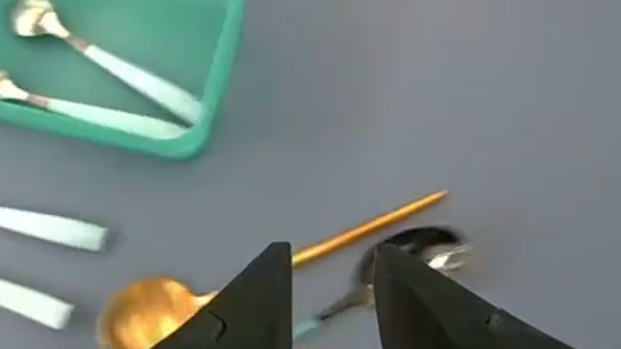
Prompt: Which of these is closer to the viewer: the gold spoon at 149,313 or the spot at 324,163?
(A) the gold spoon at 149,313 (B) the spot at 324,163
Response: (A)

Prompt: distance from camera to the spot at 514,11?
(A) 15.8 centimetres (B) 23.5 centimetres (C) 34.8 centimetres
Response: (C)

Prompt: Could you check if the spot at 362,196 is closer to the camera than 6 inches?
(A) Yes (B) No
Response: (B)

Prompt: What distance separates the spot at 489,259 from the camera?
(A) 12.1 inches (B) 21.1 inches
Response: (A)

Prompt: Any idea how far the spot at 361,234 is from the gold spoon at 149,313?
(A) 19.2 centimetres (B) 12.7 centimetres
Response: (B)

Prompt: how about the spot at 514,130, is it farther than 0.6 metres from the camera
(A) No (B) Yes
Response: (A)

